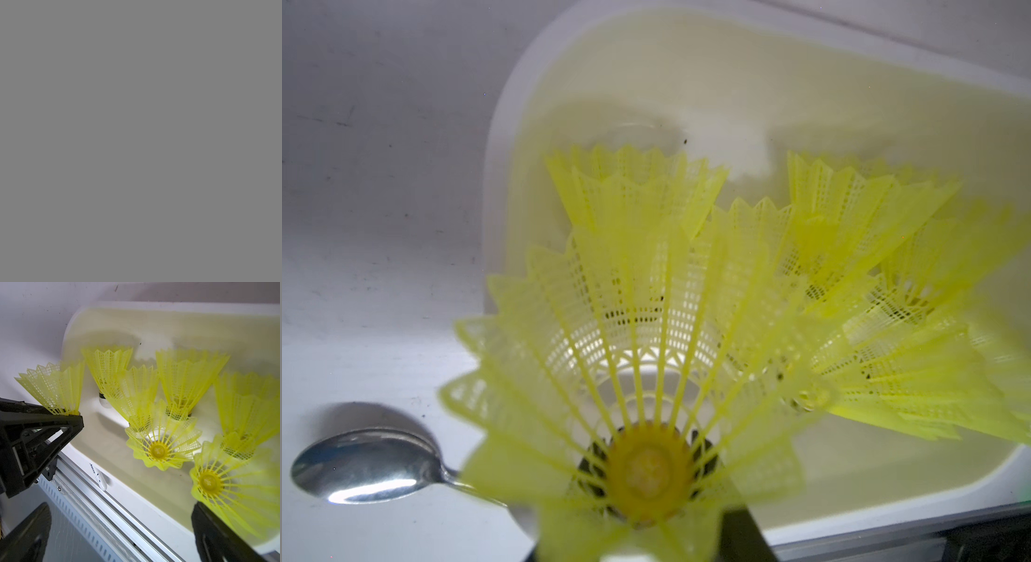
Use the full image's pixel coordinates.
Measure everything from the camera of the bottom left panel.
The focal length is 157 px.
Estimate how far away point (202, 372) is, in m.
0.145
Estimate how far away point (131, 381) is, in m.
0.184
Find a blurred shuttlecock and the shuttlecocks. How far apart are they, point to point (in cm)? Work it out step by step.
Blurred shuttlecock: pixel (222, 490), depth: about 14.1 cm
Shuttlecocks: pixel (186, 376), depth: about 14.9 cm
Offset across the image: about 10.2 cm
Depth offset = 14.9 - 14.1 = 0.8 cm
Total distance = sqrt(offset across the image^2 + depth offset^2) = sqrt(10.2^2 + 0.8^2) = 10.2 cm
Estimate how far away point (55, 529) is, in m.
0.384
